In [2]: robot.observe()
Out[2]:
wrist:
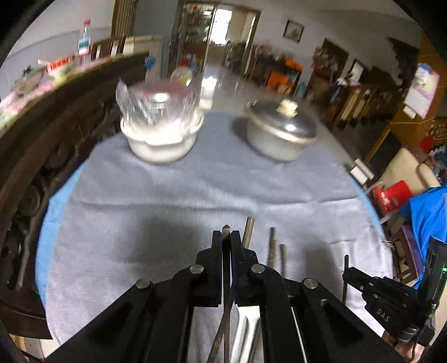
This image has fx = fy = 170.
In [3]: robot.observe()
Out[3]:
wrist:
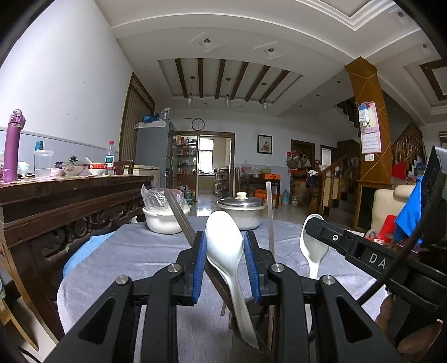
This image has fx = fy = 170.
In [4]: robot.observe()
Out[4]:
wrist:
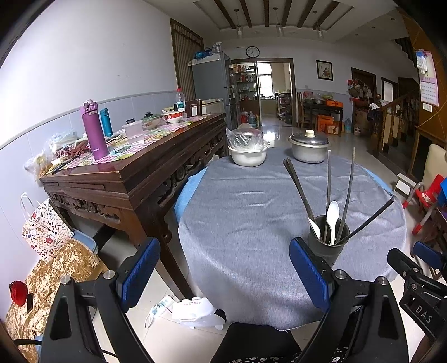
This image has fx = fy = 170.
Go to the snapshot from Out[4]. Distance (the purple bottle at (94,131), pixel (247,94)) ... 476.4 centimetres
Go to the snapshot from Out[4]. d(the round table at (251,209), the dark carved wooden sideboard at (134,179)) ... 33.6 centimetres
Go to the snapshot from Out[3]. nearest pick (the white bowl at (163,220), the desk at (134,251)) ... the desk
